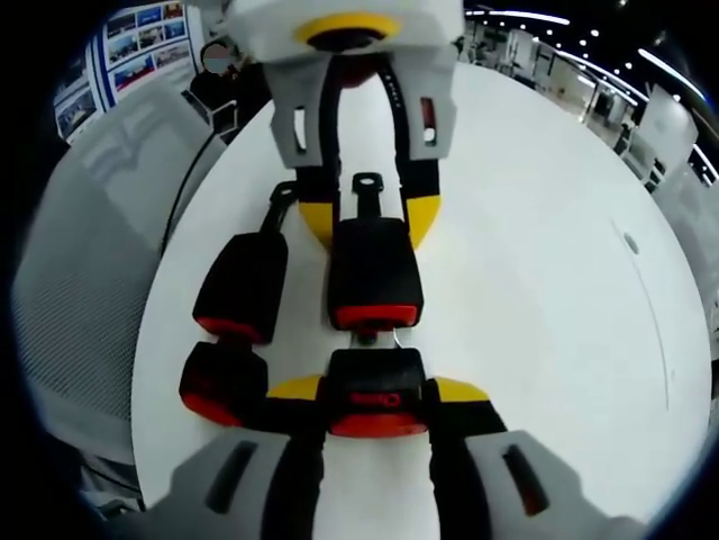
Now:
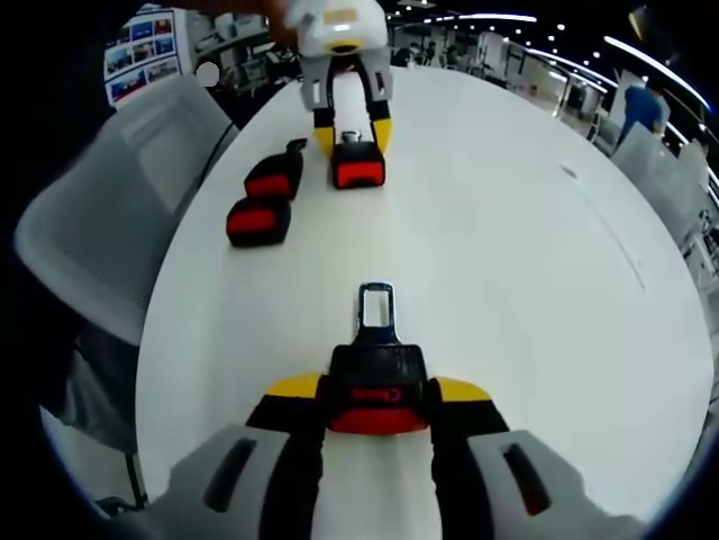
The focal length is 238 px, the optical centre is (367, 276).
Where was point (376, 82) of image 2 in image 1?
[422, 117]
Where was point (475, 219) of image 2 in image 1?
[531, 390]
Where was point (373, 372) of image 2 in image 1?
on the gripper
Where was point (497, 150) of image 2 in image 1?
[564, 216]
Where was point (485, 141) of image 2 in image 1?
[550, 196]
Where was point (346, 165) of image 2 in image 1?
[352, 309]
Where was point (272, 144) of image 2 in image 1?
[257, 183]
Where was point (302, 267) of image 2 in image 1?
hidden
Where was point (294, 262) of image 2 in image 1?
hidden
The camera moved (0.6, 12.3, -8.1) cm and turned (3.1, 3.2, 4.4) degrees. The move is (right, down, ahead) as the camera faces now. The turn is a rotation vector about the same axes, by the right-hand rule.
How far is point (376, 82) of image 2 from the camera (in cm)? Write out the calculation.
Match in image 1: (422, 117)
Lens distortion: too large to triangulate
Depth by eye ≈ 18.2 cm
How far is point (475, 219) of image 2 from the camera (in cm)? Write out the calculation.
Match in image 1: (531, 390)
Lens distortion: too large to triangulate
Depth by eye ≈ 19.7 cm
